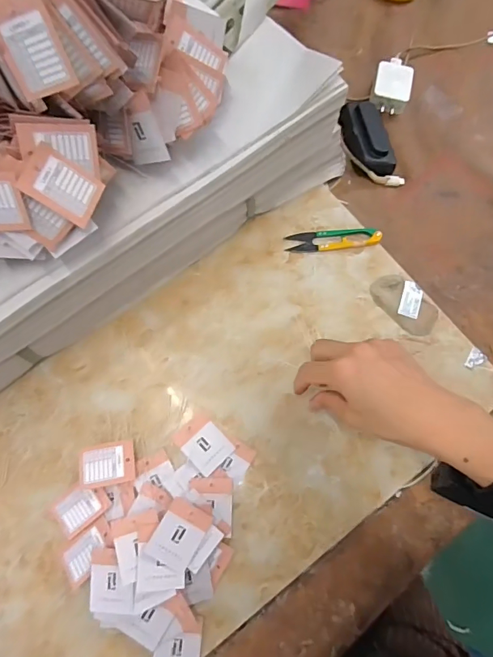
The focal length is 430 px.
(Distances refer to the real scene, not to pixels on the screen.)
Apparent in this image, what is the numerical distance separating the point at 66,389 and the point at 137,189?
0.208 m

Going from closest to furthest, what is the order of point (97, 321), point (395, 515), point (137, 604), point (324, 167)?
point (137, 604), point (395, 515), point (97, 321), point (324, 167)

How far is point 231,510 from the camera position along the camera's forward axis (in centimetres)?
38.8

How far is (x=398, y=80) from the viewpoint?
54.3cm

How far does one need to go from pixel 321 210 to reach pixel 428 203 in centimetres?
13.1

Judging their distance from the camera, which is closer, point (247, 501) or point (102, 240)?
point (102, 240)

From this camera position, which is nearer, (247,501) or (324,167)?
(247,501)

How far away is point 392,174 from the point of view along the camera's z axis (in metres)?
0.512

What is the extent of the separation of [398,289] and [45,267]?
0.342 metres

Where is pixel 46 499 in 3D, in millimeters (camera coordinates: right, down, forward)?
(-185, 159, 396)

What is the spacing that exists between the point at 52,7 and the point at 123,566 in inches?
15.51

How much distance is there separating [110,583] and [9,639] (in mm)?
105

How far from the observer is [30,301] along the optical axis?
34.5 centimetres

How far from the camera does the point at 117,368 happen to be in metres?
0.428

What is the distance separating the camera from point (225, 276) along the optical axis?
46.0 cm

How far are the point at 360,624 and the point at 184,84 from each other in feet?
1.552

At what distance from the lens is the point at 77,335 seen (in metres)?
0.429

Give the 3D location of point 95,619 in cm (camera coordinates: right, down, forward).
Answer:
(-12.8, 24.6, 36.1)

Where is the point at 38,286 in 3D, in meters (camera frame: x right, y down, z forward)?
(-0.168, -0.034, 0.346)

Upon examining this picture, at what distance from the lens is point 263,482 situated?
398 millimetres

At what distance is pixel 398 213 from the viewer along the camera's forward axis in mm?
496

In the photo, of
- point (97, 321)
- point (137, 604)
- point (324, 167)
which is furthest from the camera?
point (324, 167)

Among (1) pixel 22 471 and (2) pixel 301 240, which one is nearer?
(1) pixel 22 471
